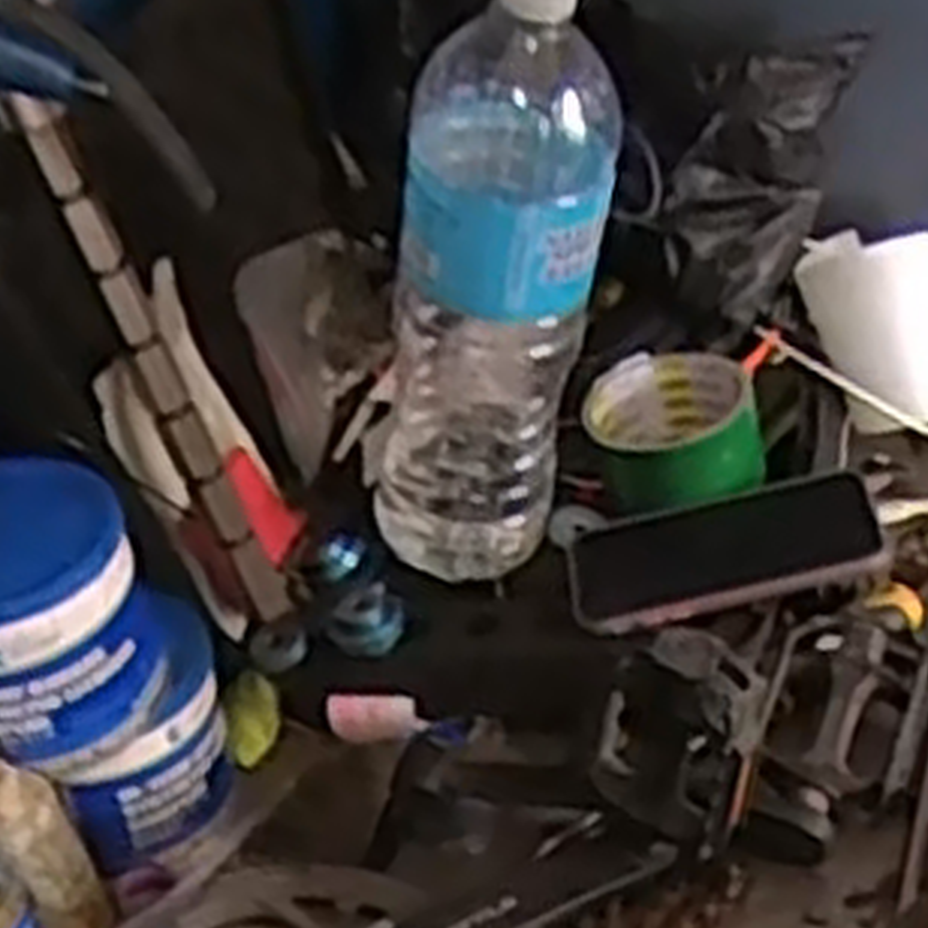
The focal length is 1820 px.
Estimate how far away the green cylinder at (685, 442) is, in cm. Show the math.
Edges: (581, 425), (761, 425)
True size ≈ 9.3 cm
Apparent size = 761 − 581 = 180 px
Distance from the camera = focal length × true size / apparent size = 1820 × 9.3 / 180 = 94.0 cm
